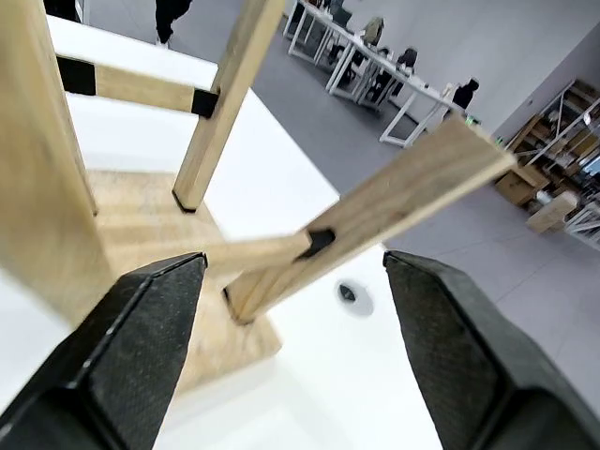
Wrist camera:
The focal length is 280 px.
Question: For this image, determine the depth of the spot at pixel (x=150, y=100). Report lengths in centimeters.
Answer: It's about 22.1 centimeters away.

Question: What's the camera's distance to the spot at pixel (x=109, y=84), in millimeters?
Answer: The spot at pixel (x=109, y=84) sits about 203 millimeters away.

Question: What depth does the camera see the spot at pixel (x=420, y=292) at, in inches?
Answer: Estimated at 3.0 inches.

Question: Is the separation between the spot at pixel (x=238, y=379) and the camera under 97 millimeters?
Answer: No.

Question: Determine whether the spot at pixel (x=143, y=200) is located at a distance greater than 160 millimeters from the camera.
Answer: Yes.

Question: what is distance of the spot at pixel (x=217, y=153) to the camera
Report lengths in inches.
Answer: Depth: 10.8 inches.

